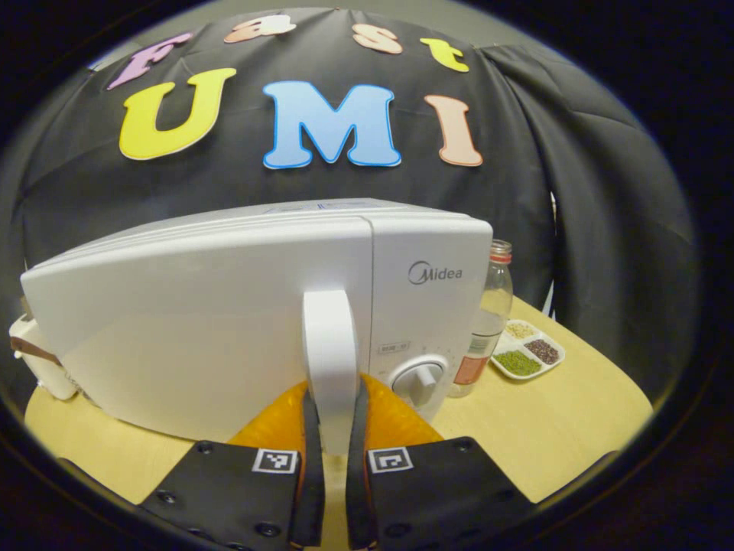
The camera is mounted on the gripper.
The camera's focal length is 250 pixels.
Which would the camera see as farther away: the small divided dish seen at (527, 353) or the microwave oven seen at (258, 306)? the small divided dish
Which would the camera see as farther away: point (294, 105) or point (525, 216)? point (525, 216)
Which would the camera see as farther away: point (247, 311) or point (347, 197)? point (347, 197)
